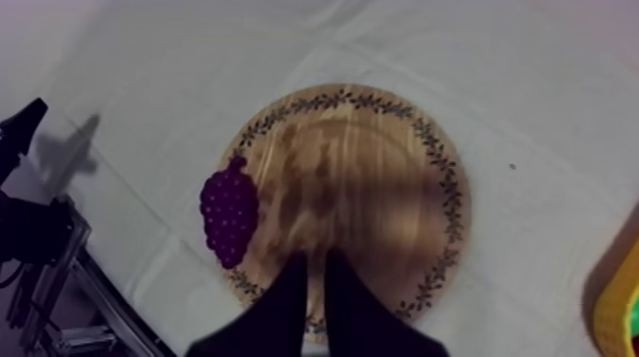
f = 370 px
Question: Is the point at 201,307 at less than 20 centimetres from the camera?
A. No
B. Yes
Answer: A

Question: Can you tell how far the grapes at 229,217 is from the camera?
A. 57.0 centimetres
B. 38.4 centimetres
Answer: B

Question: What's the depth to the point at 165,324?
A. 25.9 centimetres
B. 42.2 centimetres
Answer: B

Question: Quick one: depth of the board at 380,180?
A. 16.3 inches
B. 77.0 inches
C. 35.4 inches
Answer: A

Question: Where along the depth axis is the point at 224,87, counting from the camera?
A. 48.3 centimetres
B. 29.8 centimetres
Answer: A

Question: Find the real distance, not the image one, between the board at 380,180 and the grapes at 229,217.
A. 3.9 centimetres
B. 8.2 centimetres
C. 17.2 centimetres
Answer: C

